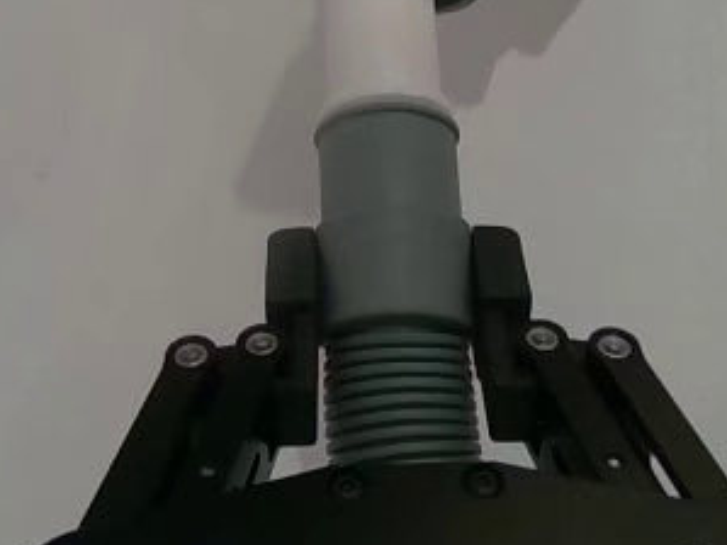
Q: Do you think pixel (229, 441) or pixel (421, 64) is closer to the camera?
A. pixel (229, 441) B. pixel (421, 64)
A: A. pixel (229, 441)
Q: How much distance separates the camera from pixel (134, 475)?
A. 6 centimetres B. 24 centimetres C. 3 centimetres D. 12 centimetres
A: D. 12 centimetres
Q: What's the camera's distance to pixel (246, 446)?
A. 3 centimetres B. 6 centimetres C. 13 centimetres
A: C. 13 centimetres
Q: Tell me how far into the scene pixel (436, 395) sits, measured from the camera.
A. 15 centimetres B. 24 centimetres
A: A. 15 centimetres
Q: In this picture, how far from the camera is pixel (300, 266)?
A. 5 centimetres B. 9 centimetres C. 15 centimetres
A: C. 15 centimetres
Q: Distance of pixel (421, 64) relative to pixel (134, 475)?
A. 6 centimetres B. 8 centimetres
A: B. 8 centimetres
